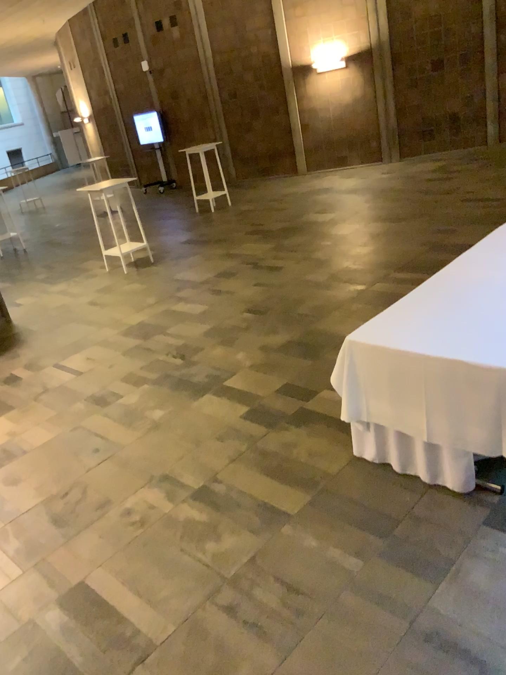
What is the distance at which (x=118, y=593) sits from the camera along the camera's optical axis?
254 cm

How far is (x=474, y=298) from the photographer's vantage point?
117 inches

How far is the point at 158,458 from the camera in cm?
348

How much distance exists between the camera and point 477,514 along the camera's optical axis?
2574 millimetres

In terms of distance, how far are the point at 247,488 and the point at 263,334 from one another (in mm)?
1994

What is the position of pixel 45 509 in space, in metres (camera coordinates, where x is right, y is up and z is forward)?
(-1.18, -1.02, 3.21)

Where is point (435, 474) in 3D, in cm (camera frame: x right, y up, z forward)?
(90, -71, 278)

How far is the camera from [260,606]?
234cm

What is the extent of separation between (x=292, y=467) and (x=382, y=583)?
930 mm

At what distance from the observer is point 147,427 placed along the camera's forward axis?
386 centimetres

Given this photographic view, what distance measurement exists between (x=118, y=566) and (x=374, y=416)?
1.45 metres

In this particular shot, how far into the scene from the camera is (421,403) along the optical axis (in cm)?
264

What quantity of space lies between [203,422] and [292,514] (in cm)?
117

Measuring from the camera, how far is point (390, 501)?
2.76 meters

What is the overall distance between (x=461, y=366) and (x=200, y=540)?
1.48m

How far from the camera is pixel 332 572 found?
7.96ft

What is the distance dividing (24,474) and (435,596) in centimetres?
258

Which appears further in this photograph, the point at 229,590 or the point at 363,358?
the point at 363,358

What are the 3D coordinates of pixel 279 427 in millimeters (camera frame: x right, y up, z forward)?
(174, -613, 3562)
